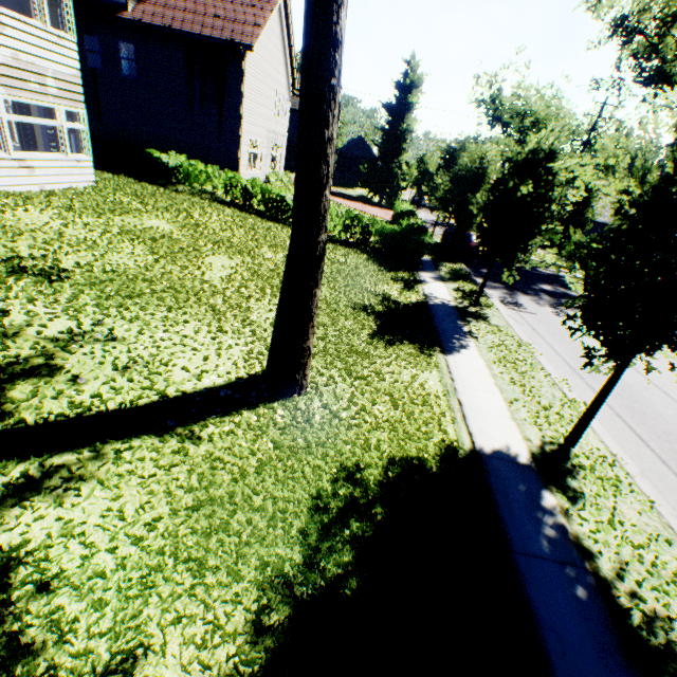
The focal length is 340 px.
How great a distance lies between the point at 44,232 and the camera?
28.3 ft

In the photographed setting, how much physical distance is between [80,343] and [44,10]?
11.6 meters

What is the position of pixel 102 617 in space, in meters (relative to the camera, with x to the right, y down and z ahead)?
(-2.05, 2.41, 2.93)

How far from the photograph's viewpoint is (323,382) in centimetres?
691

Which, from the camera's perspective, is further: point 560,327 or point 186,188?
point 186,188

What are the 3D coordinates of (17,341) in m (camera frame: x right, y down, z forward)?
(-4.93, 0.04, 5.20)

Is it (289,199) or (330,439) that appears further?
(289,199)

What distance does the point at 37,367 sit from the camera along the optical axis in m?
4.89

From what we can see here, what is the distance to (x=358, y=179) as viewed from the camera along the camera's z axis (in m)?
42.8

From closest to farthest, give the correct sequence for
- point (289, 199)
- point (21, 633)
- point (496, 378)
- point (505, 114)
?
point (21, 633) < point (496, 378) < point (289, 199) < point (505, 114)

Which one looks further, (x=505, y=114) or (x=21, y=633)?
(x=505, y=114)

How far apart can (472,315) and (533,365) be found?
328cm

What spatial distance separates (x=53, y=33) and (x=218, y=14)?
1179 centimetres

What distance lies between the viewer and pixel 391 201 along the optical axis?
4247cm

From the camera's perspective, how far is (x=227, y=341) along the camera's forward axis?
7051 millimetres

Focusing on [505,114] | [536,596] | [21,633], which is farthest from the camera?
[505,114]

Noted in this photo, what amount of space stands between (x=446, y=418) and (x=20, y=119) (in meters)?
14.6

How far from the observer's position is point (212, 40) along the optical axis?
17547mm

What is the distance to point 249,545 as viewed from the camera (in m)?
3.79

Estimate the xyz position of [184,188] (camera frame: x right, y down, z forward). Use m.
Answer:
(-7.89, -7.68, 17.36)

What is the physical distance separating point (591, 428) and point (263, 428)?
7.33m

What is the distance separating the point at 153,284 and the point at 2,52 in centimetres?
819

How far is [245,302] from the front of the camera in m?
8.71
